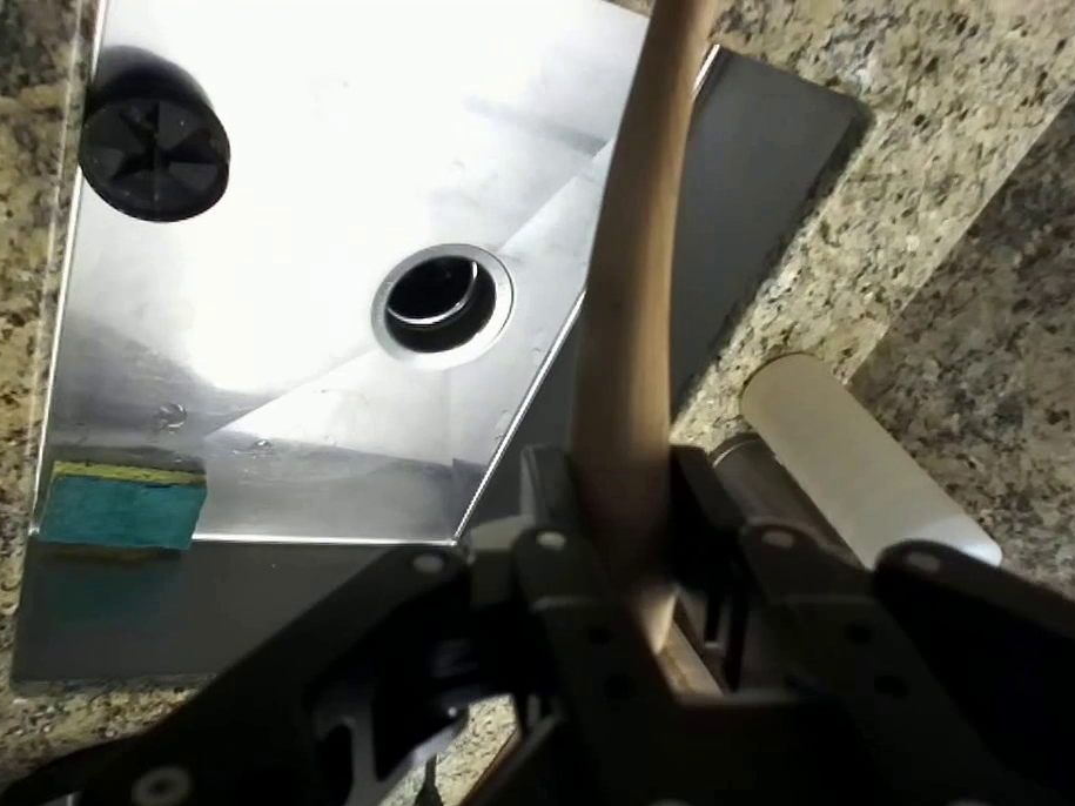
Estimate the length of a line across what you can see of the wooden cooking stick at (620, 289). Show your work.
True span: about 1.7 cm
Edge pixels: (587, 286), (671, 294)
Span in pixels = sqrt((671 - 587)^2 + (294 - 286)^2) = 84 px
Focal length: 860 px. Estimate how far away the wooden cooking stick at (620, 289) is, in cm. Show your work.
Distance = focal length * true span / span in pixels = 860 * 1.7 / 84 = 17.4 cm
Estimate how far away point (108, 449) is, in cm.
66.3
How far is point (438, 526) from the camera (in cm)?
84.0
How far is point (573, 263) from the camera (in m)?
0.681
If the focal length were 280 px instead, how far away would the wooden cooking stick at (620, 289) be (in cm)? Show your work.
Distance = focal length * true span / span in pixels = 280 * 1.7 / 84 = 5.7 cm
